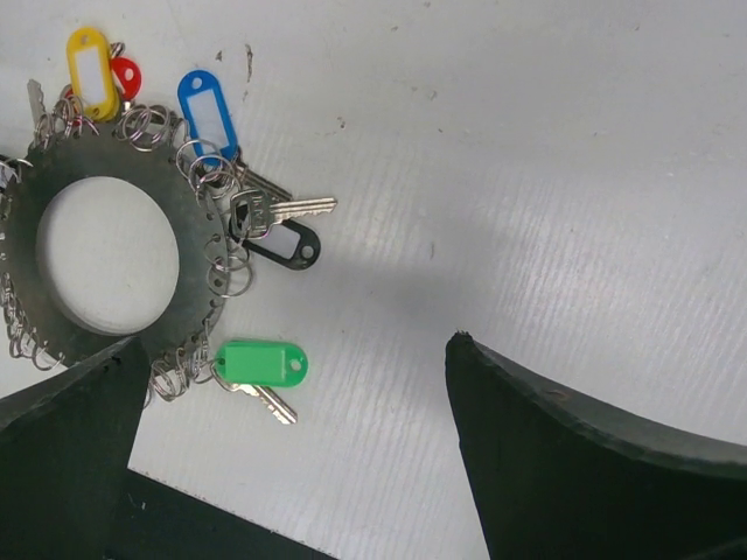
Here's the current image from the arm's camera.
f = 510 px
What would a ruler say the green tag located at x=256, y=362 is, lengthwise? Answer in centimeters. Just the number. 4.9
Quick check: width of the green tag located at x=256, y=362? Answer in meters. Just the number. 0.022
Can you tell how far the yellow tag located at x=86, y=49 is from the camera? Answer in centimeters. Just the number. 25.9
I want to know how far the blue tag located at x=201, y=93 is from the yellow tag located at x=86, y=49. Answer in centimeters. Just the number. 6.7
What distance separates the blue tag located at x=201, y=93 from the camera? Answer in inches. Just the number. 9.9
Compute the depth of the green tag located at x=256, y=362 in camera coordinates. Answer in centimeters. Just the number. 25.6
